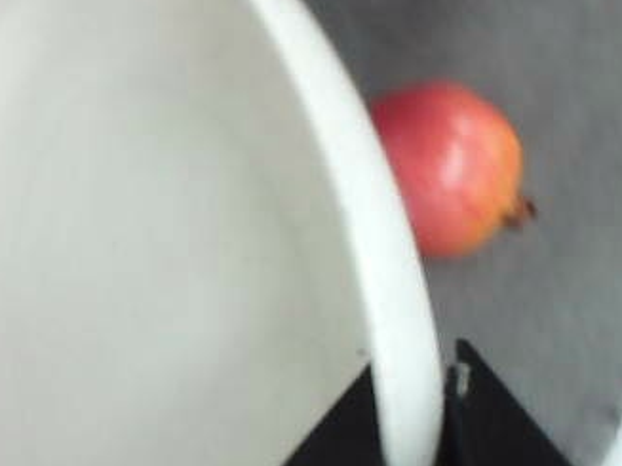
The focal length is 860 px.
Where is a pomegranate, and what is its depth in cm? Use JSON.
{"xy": [453, 151], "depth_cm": 36.6}
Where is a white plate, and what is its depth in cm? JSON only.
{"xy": [128, 250], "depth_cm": 17.6}
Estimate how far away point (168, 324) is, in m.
0.168
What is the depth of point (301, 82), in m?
0.093
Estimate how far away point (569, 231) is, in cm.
42.7
